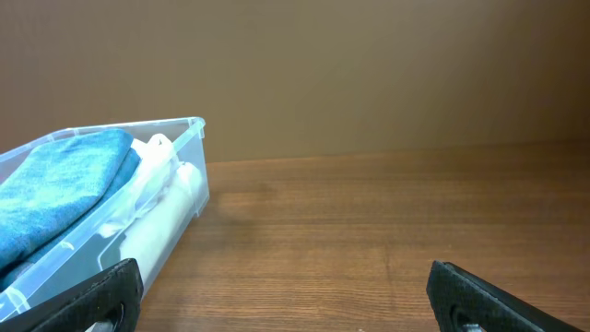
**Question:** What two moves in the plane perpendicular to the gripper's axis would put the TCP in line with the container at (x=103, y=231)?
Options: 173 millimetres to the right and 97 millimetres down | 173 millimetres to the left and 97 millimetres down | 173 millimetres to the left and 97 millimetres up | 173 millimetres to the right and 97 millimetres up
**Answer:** 173 millimetres to the left and 97 millimetres down

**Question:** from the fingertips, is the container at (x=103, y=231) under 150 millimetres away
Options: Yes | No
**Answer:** No

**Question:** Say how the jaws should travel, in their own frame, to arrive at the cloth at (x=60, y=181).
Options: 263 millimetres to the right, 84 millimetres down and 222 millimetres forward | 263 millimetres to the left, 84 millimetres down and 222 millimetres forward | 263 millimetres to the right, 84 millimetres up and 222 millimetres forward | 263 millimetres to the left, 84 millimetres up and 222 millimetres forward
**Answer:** 263 millimetres to the left, 84 millimetres down and 222 millimetres forward

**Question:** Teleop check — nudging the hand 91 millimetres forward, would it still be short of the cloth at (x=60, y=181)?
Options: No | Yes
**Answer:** Yes

